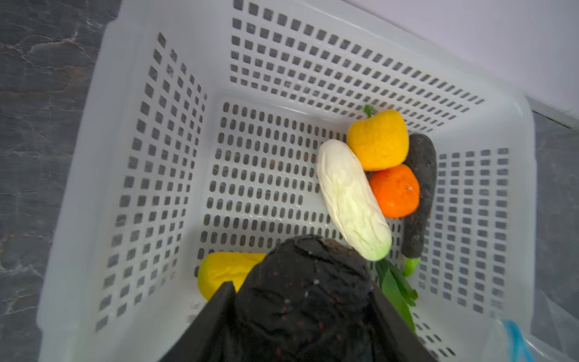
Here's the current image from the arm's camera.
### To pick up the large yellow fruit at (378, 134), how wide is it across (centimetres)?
It's about 5.5 centimetres across.

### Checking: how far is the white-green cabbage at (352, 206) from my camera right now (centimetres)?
It's about 20.2 centimetres away.

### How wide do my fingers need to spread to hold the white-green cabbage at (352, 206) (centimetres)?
I'd say 4.8 centimetres.

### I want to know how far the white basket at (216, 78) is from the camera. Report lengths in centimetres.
Approximately 19.3 centimetres.

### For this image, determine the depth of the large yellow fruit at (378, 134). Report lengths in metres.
It's roughly 0.196 metres from the lens.

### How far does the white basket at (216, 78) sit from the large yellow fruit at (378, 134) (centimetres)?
It comes to 16.3 centimetres.

